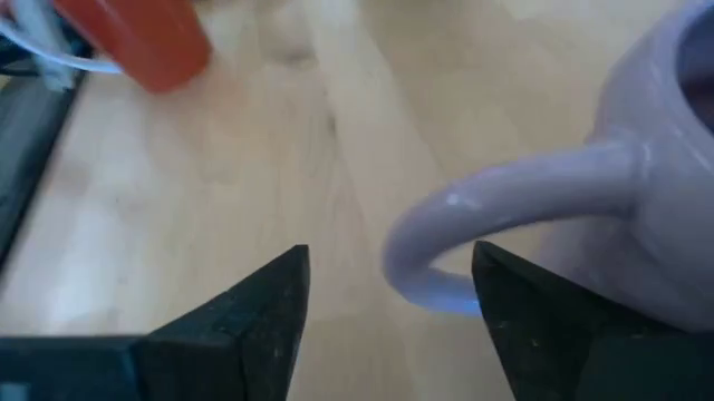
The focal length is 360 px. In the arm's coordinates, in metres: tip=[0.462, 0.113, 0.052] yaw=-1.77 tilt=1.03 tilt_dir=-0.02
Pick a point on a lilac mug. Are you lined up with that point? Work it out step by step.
Lilac mug: pixel (628, 185)
Spot straight below the gripper: (421, 324)
Error right in the image ≈ 0.048 m
Error up in the image ≈ -0.012 m, ignoring height (the point only appears above the landing spot because of the viewpoint)
Image right, in the arm's axes = (cos(yaw), sin(yaw)) = (cos(-1.77), sin(-1.77)) = (-0.198, -0.980)
Image up, in the arm's axes = (-sin(yaw), cos(yaw)) = (0.980, -0.198)
Move = error right · image right + error up · image up = 0.048 · (-0.198, -0.980) + (-0.012) · (0.980, -0.198) = (-0.021, -0.045) m
Goal = tip + move = (0.462, 0.113) + (-0.021, -0.045) = (0.441, 0.068) m
Distance to move = √((-0.021)² + (-0.045)²) = 0.050 m
Lined up (within 0.02 m)? 0.050 ≥ 0.02, so no
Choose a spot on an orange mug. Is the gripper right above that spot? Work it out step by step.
Orange mug: pixel (145, 31)
Spot straight below the gripper: (421, 324)
Error right in the image ≈ -0.175 m
Error up in the image ≈ 0.211 m
Image right, in the arm's axes = (cos(yaw), sin(yaw)) = (cos(-1.77), sin(-1.77)) = (-0.198, -0.980)
Image up, in the arm's axes = (-sin(yaw), cos(yaw)) = (0.980, -0.198)
Move = error right · image right + error up · image up = -0.175 · (-0.198, -0.980) + 0.211 · (0.980, -0.198) = (0.241, 0.130) m
Goal = tip + move = (0.462, 0.113) + (0.241, 0.130) = (0.703, 0.243) m
Distance to move = √(0.241² + 0.130²) = 0.274 m
Lined up (within 0.02 m)? 0.274 ≥ 0.02, so no
